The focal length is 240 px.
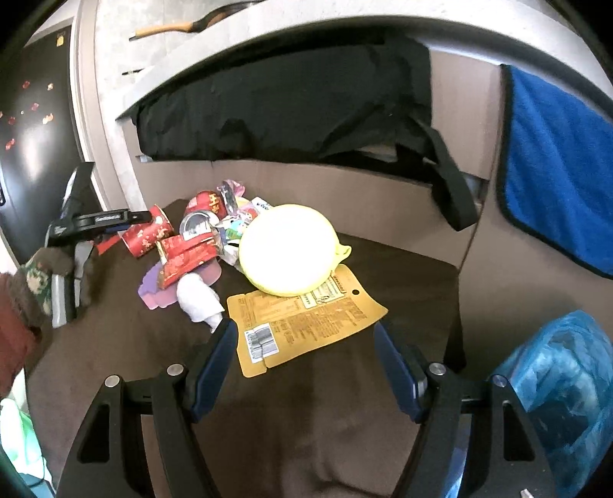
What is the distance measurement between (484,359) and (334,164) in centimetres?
40.8

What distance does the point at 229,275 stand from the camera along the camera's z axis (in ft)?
0.92

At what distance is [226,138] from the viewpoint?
0.32m

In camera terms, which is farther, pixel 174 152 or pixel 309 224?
pixel 174 152

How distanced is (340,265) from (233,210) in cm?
18.3

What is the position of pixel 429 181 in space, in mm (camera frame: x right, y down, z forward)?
(137, -86, 225)

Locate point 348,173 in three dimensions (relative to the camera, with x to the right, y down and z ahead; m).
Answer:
(0.053, -0.106, 0.275)

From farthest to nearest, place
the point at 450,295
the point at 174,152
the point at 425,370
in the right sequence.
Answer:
the point at 174,152
the point at 450,295
the point at 425,370

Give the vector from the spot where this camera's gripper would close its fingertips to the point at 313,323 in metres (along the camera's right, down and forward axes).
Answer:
(0.006, 0.023, 0.086)

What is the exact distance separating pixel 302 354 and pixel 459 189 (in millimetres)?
211

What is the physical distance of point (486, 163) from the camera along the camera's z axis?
6.78 inches

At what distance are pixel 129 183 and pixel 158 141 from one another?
1.131 ft

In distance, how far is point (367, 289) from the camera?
0.24m

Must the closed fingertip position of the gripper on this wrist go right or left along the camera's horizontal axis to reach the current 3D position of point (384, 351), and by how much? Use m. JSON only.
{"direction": "right", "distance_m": 0.034}

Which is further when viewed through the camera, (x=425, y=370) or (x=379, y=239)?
(x=379, y=239)

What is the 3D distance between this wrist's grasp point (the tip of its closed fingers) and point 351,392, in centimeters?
8.5

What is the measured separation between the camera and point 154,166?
527 mm

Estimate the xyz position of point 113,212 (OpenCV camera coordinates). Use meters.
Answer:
(-0.248, -0.060, 0.226)

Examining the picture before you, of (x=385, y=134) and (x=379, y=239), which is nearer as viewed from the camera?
(x=385, y=134)

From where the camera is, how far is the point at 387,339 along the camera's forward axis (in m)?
0.09

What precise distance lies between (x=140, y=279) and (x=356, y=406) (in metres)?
0.33

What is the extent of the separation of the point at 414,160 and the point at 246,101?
0.23 metres

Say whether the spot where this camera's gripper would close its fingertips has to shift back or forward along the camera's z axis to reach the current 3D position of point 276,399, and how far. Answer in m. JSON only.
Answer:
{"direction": "forward", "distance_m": 0.034}

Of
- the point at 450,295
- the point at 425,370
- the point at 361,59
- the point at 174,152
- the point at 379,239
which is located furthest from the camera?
the point at 174,152

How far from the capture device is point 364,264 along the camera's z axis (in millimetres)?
276

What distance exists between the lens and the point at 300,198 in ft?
1.11

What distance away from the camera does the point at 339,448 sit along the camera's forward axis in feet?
0.42
